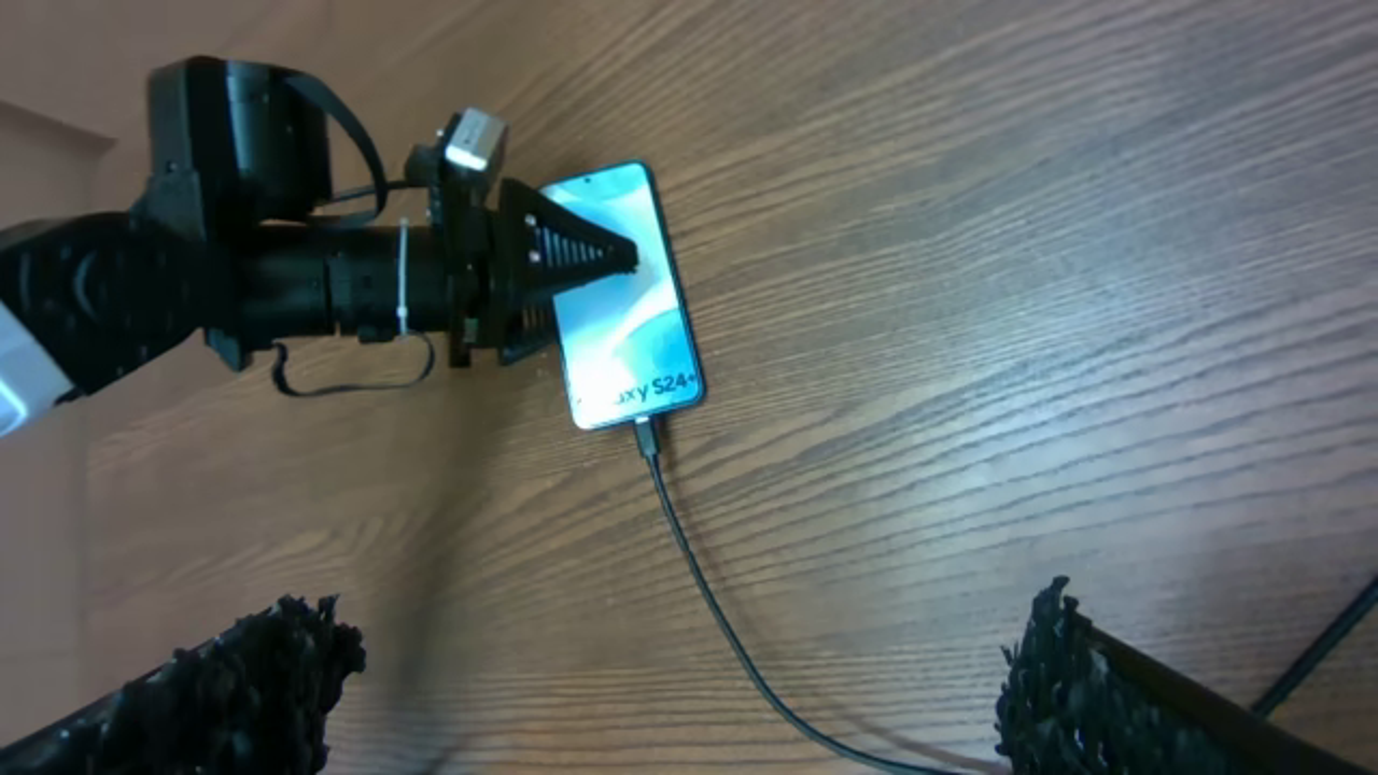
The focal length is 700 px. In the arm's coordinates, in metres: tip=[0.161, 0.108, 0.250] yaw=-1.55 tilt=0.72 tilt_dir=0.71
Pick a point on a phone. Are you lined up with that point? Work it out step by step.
Phone: pixel (629, 354)
Going straight down, the gripper lands at: (960, 513)
Offset right in the picture ≈ -0.176 m
Offset up in the picture ≈ 0.085 m
Picture right, in the arm's axes = (cos(yaw), sin(yaw)) = (cos(-1.55), sin(-1.55)) = (0.021, -1.000)
Picture up, in the arm's axes = (-sin(yaw), cos(yaw)) = (1.000, 0.021)
Move = offset right · picture right + offset up · picture up = -0.176 · (0.021, -1.000) + 0.085 · (1.000, 0.021) = (0.081, 0.178) m
Goal = tip + move = (0.161, 0.108) + (0.081, 0.178) = (0.242, 0.286) m
Distance to move = √(0.081² + 0.178²) = 0.196 m
Lined up (within 0.02 m)? 0.196 ≥ 0.02, so no
